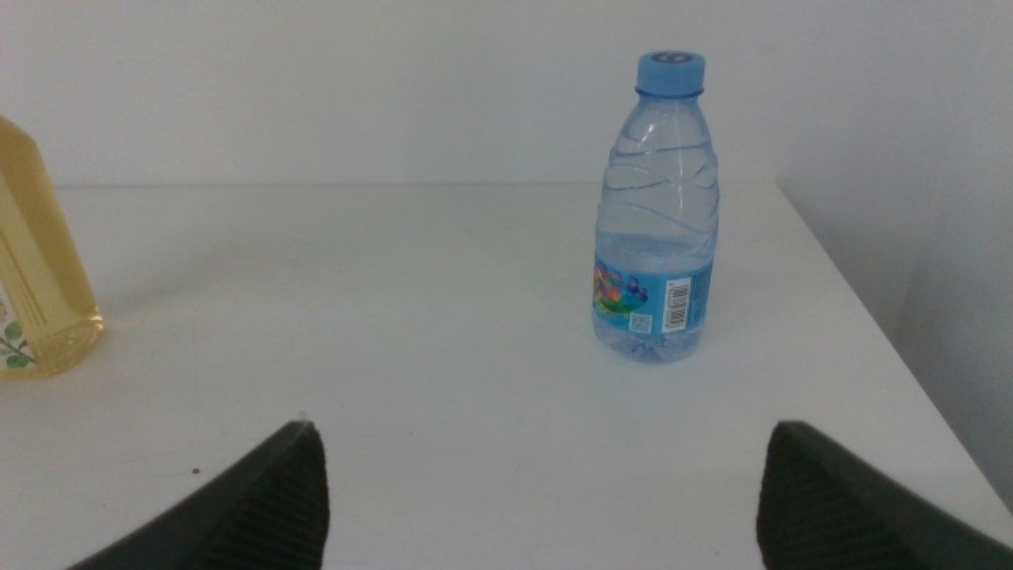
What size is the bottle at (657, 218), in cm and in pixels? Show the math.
Physical size ≈ 16.2 cm
Endpoints: (642, 361), (676, 51)
Apparent size = √((676 - 642)² + (361 - 51)²) = 312 px
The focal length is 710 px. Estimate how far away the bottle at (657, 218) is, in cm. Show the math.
Distance = focal length · physical size / apparent size = 710 · 16.2 / 312 = 36.9 cm
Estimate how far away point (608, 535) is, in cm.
30.3
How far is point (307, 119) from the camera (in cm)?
60.2
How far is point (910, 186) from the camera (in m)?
0.619
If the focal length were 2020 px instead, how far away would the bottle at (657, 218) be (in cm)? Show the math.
Distance = focal length · physical size / apparent size = 2020 · 16.2 / 312 = 104.9 cm
